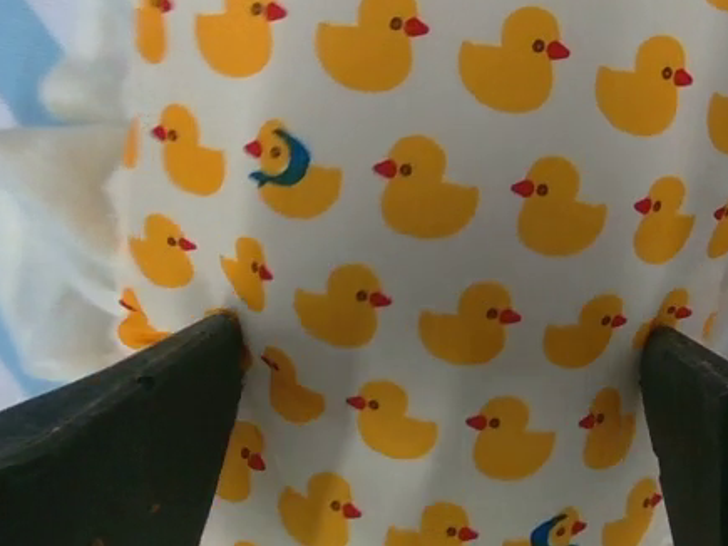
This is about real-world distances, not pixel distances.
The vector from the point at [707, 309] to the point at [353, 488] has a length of 0.08 m.
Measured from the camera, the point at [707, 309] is 0.13 m away.
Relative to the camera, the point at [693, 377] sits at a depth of 0.10 m.
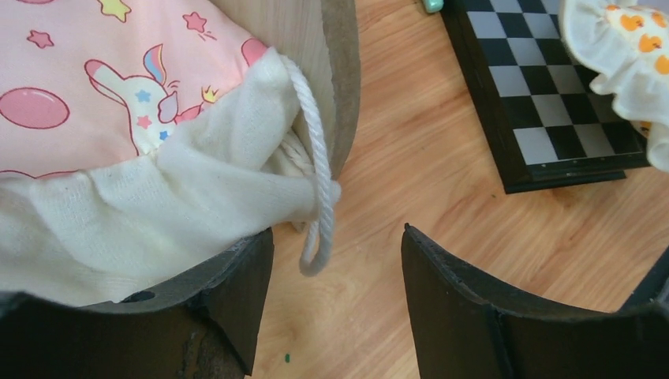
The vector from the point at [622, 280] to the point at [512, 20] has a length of 0.29 m.
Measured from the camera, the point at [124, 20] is 0.13 m away.
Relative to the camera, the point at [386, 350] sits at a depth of 0.26 m.
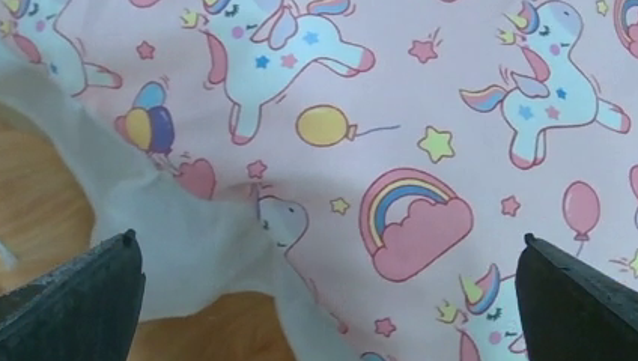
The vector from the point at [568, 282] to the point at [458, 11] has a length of 0.12 m.
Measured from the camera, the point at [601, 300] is 0.10 m away.
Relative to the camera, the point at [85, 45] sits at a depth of 0.22 m.
